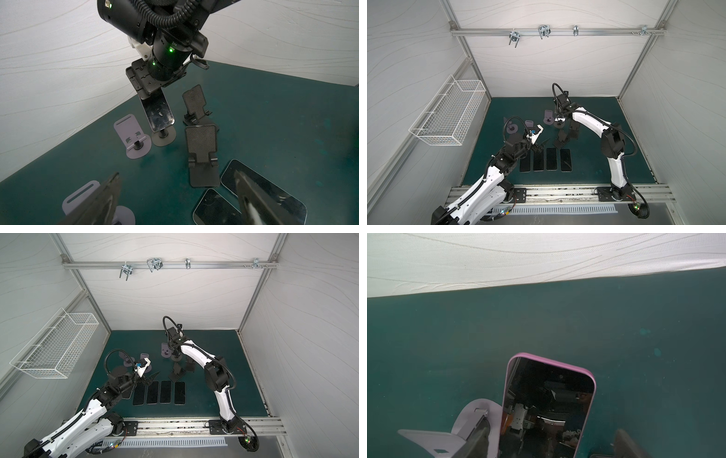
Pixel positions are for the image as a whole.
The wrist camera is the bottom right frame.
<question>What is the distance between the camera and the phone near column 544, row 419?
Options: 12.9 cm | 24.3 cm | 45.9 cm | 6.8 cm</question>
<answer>12.9 cm</answer>
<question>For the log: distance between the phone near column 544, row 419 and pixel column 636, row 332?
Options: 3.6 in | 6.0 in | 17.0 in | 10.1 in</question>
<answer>10.1 in</answer>
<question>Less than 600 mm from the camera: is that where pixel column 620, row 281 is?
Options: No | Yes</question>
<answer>Yes</answer>
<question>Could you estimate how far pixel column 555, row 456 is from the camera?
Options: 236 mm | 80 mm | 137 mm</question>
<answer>137 mm</answer>
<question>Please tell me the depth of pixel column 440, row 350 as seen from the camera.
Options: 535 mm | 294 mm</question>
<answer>294 mm</answer>
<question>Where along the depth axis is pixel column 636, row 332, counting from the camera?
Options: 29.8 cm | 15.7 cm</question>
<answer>29.8 cm</answer>
